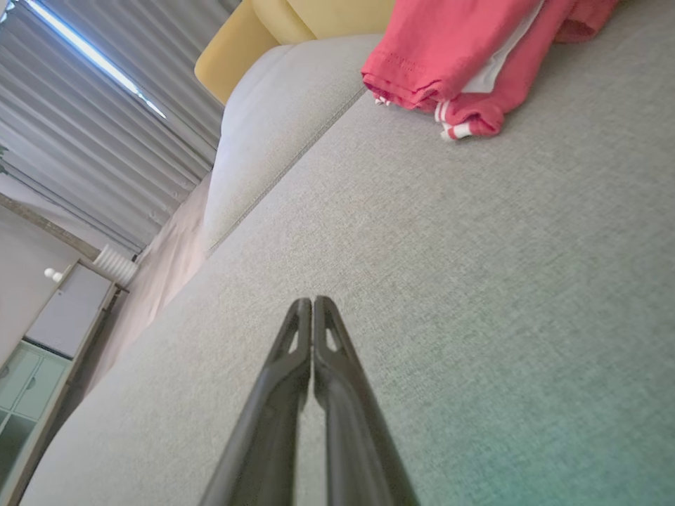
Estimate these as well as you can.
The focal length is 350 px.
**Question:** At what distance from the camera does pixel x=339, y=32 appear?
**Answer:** approximately 1033 mm

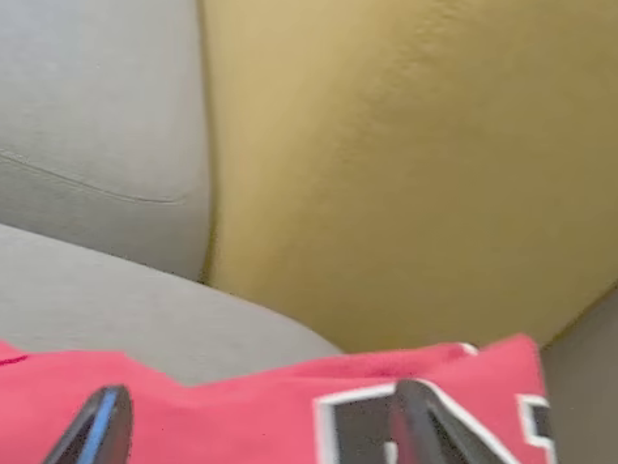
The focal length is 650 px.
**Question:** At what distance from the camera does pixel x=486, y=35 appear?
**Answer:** approximately 418 mm

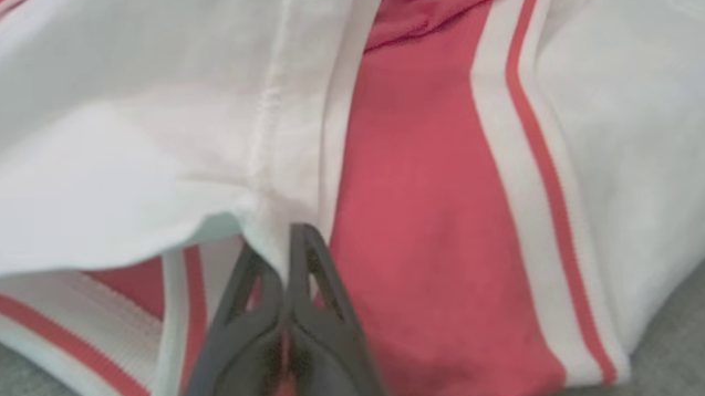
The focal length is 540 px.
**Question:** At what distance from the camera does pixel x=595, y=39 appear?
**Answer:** approximately 171 mm

